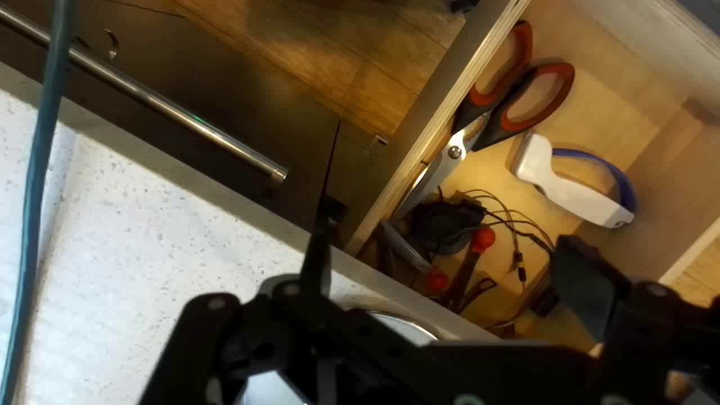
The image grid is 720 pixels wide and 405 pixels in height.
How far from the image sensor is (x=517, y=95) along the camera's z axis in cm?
38.2

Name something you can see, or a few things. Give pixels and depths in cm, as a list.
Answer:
- open drawer (613, 107): 39.7 cm

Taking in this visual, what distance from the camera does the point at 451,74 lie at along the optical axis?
321mm

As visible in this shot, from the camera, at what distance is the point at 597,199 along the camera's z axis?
1.341ft

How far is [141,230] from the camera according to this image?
10.46 inches

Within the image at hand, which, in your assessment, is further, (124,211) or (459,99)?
(459,99)

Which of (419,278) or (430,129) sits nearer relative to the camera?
(430,129)

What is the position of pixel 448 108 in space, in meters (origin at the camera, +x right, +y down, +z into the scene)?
(0.065, -0.072, 0.311)

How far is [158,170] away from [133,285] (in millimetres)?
84

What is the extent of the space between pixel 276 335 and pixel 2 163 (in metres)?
0.242

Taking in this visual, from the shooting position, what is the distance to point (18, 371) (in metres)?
0.301

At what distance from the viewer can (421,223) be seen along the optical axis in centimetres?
41.7

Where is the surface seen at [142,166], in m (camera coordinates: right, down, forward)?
(-0.134, -0.023, 0.251)

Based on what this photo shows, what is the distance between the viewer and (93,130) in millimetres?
248

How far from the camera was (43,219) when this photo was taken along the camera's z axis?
0.857 feet

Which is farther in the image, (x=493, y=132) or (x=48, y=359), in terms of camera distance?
(x=493, y=132)

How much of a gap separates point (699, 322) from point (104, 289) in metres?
0.316

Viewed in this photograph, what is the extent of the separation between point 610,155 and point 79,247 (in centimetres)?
46.2
